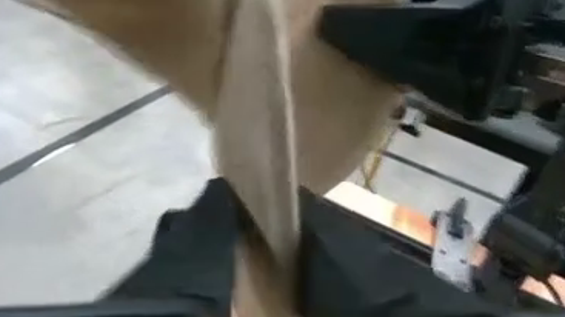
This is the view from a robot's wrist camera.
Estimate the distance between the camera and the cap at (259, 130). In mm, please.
97
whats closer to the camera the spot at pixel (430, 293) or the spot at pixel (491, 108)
spot at pixel (430, 293)
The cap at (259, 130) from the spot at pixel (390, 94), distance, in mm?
161
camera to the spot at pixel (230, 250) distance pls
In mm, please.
76
